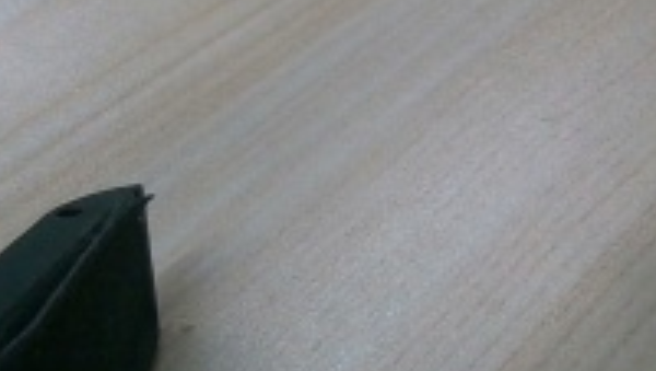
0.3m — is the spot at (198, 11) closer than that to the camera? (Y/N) Y
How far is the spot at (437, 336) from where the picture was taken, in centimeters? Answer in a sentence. In this image, the depth of the spot at (437, 336) is roughly 10.7cm.
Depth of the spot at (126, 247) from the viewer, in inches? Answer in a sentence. From where the picture was taken, the spot at (126, 247) is about 3.3in away.
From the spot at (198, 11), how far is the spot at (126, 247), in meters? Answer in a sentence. The distance from the spot at (198, 11) to the spot at (126, 247) is 0.070m.
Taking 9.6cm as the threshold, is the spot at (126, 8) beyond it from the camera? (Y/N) Y
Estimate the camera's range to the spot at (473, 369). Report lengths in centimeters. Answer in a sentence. The z-distance from the camera to the spot at (473, 369) is 10.5cm.
